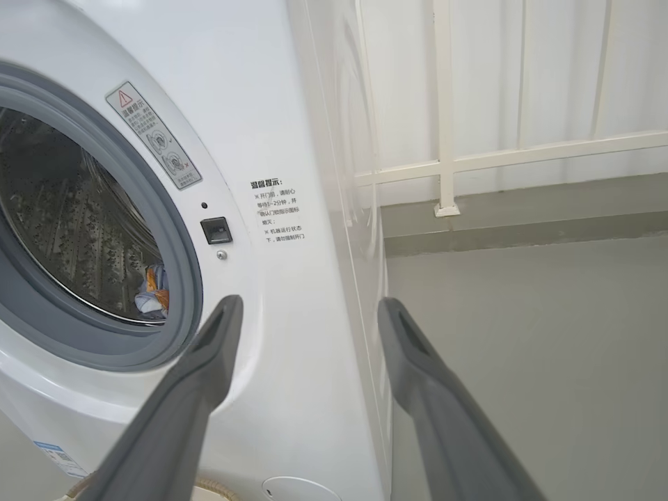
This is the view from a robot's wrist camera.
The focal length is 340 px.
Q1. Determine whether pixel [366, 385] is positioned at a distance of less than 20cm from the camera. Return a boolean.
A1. False

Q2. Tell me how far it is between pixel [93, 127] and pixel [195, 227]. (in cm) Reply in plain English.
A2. That's roughly 10.1cm.

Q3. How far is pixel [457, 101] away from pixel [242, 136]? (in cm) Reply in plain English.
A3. I'd say 70.3cm.

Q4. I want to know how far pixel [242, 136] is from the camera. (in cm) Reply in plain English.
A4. Somewhere near 18.4cm.

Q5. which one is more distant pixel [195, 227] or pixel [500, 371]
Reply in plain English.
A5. Pixel [500, 371] sits farther back.

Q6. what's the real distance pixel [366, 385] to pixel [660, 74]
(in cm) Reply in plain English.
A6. approx 87.4cm

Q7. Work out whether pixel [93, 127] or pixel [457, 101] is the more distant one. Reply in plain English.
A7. I think pixel [457, 101].

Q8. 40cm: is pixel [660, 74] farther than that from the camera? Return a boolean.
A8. True

